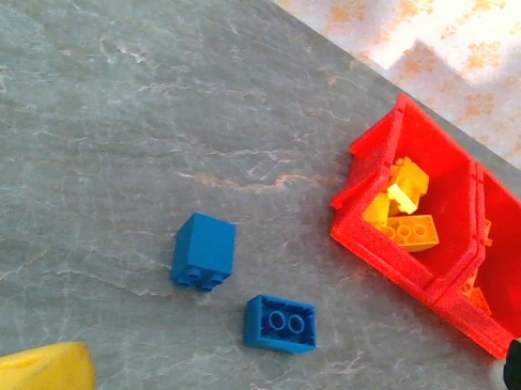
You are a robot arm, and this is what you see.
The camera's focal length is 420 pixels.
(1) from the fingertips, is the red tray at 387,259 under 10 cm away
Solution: No.
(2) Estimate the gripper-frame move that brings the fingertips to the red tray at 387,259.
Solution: 8.0 cm to the right, 13.1 cm down and 24.5 cm forward.
